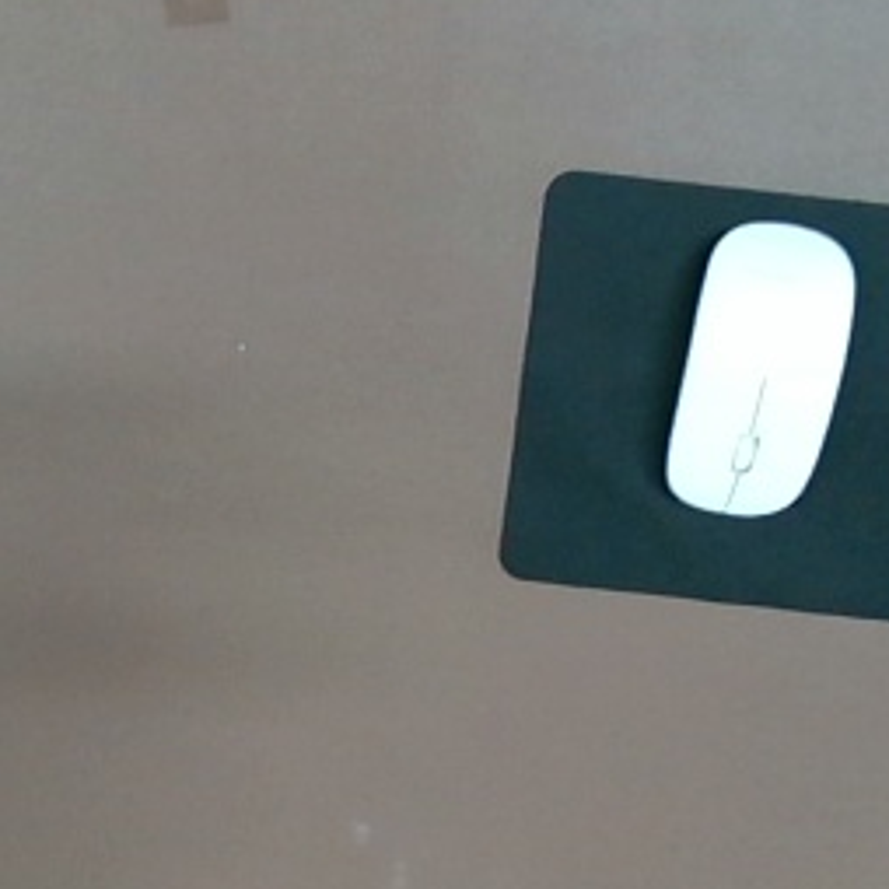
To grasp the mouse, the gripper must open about 6 cm.
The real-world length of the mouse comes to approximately 11 cm.
